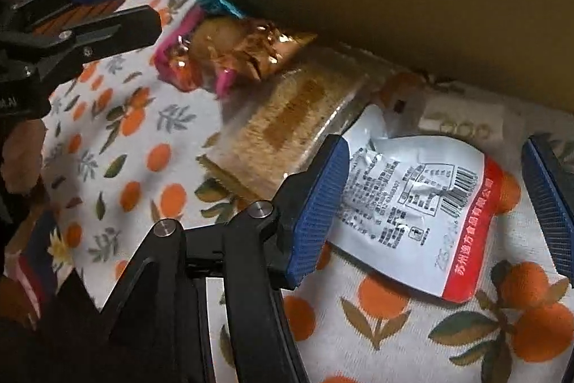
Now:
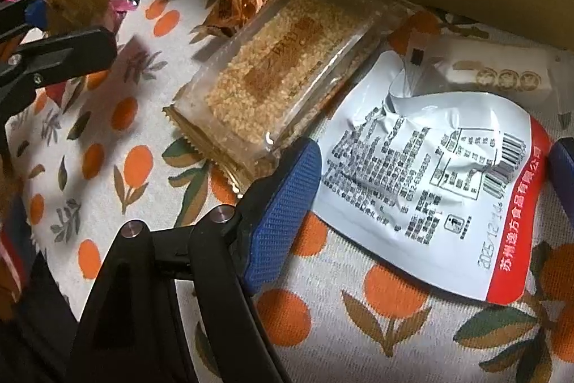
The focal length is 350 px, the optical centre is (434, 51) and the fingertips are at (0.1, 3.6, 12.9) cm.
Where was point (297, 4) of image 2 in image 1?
[302, 70]
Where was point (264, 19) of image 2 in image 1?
[276, 82]
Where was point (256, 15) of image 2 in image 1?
[270, 76]
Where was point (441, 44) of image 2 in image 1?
[420, 99]
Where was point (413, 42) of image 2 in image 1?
[398, 95]
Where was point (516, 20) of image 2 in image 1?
[483, 77]
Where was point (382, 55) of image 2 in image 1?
[367, 108]
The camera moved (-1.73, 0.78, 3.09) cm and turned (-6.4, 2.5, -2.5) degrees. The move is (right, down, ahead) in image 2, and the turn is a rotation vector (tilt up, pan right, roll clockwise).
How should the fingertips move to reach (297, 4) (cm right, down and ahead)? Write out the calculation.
Match in image 1: (302, 70)
Lens distortion: too large to triangulate
Depth by eye ≈ 14.1 cm
Right of the camera ≈ -5.9 cm
Down from the camera ≈ -2.0 cm
Offset = (right, down, depth) - fingertips = (-5.9, -2.0, 14.1) - (0.1, 3.6, 12.9) = (-6.0, -5.6, 1.2) cm
Would closing now pinch that exact spot? no
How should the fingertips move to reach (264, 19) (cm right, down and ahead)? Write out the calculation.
Match in image 1: (276, 82)
Lens distortion: too large to triangulate
Depth by eye ≈ 13.8 cm
Right of the camera ≈ -7.3 cm
Down from the camera ≈ -1.4 cm
Offset = (right, down, depth) - fingertips = (-7.3, -1.4, 13.8) - (0.1, 3.6, 12.9) = (-7.4, -5.0, 0.9) cm
Would closing now pinch that exact spot? no
